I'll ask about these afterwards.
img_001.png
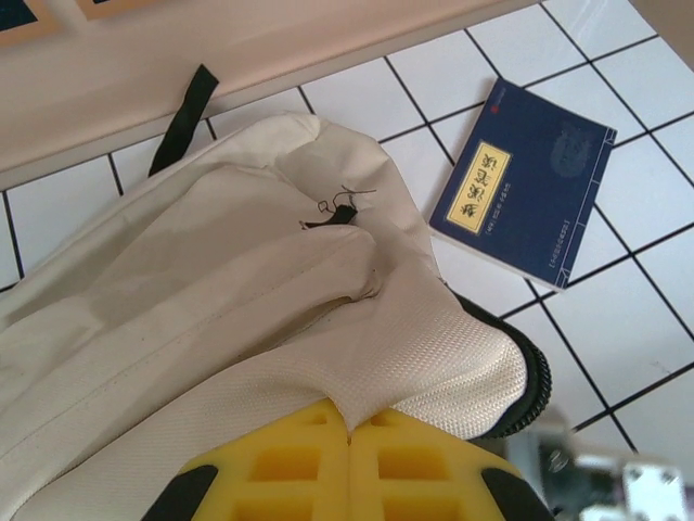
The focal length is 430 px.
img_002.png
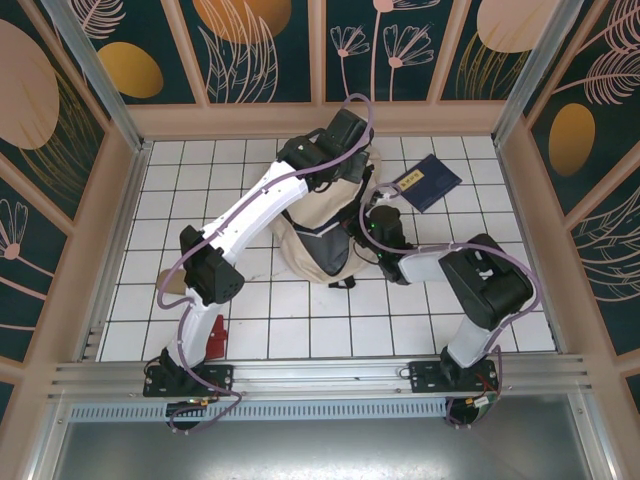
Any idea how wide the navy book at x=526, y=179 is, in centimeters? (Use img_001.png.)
The navy book at x=526, y=179: about 12.8 cm.

